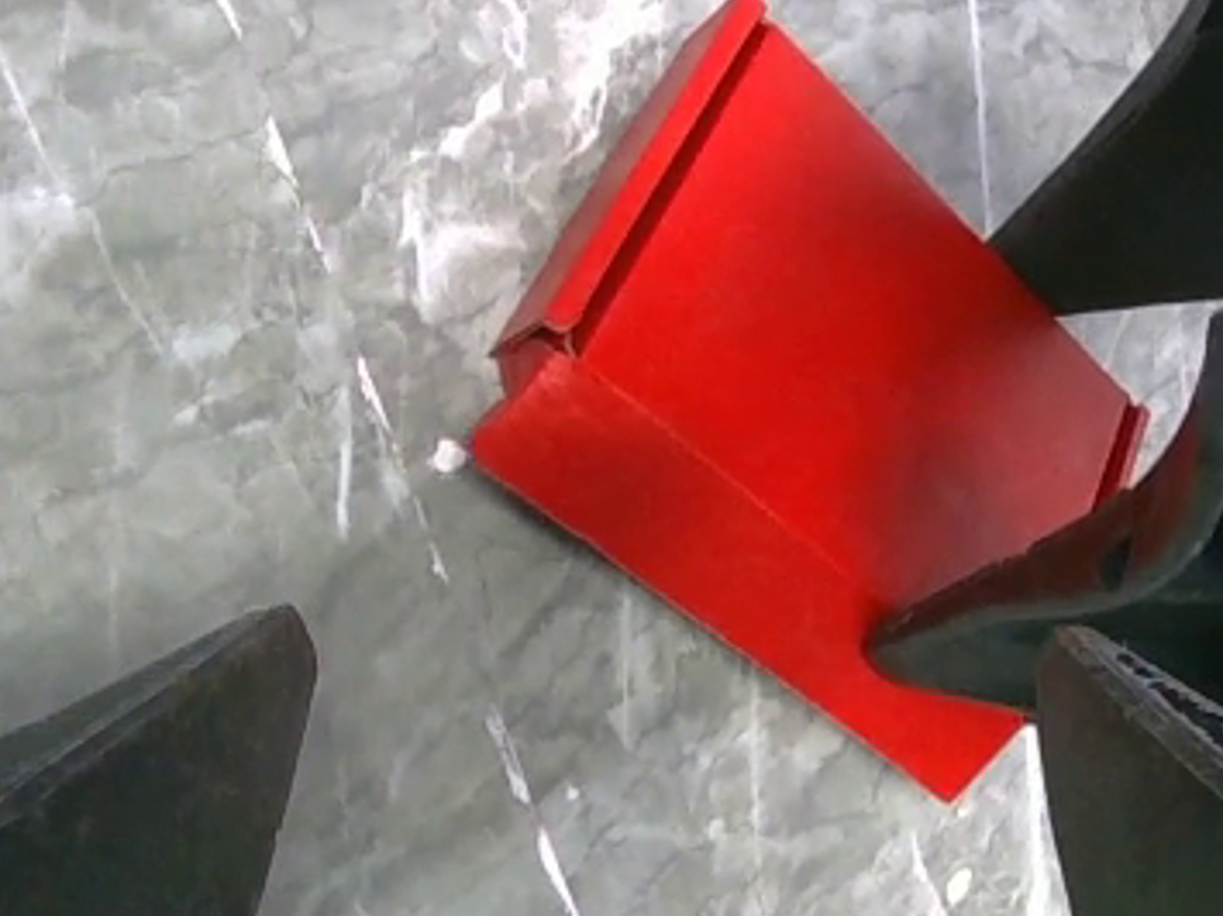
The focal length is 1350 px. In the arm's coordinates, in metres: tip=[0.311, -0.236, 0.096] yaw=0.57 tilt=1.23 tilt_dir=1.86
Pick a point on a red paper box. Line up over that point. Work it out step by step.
Red paper box: pixel (787, 397)
Spot straight below the gripper: (369, 702)
Offset right in the image ≈ 0.062 m
Offset up in the image ≈ 0.056 m
Image right, in the arm's axes = (cos(yaw), sin(yaw)) = (cos(0.57), sin(0.57)) = (0.842, 0.540)
Image up, in the arm's axes = (-sin(yaw), cos(yaw)) = (-0.540, 0.842)
Move = offset right * image right + offset up * image up = 0.062 * (0.842, 0.540) + 0.056 * (-0.540, 0.842) = (0.022, 0.081) m
Target = tip + move = (0.311, -0.236) + (0.022, 0.081) = (0.333, -0.155) m
Length of the move = sqrt(0.022^2 + 0.081^2) = 0.084 m
Lined up before the move (within 0.02 m)? 0.084 >= 0.02, so no
